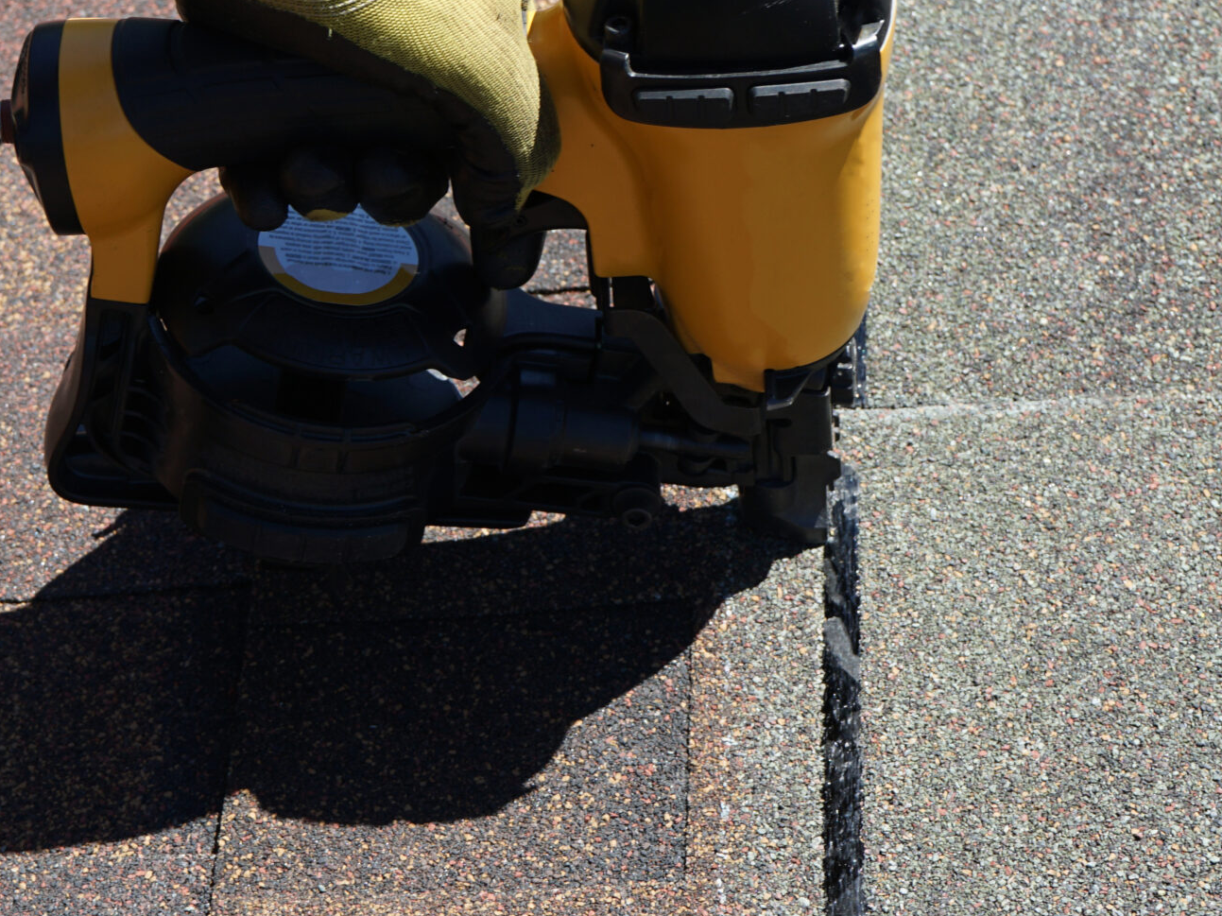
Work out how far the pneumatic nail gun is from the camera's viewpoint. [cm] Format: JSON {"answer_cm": 86.1}
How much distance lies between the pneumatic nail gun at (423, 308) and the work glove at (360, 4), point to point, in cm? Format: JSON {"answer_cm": 15.8}
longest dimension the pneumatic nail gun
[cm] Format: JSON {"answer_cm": 30.0}
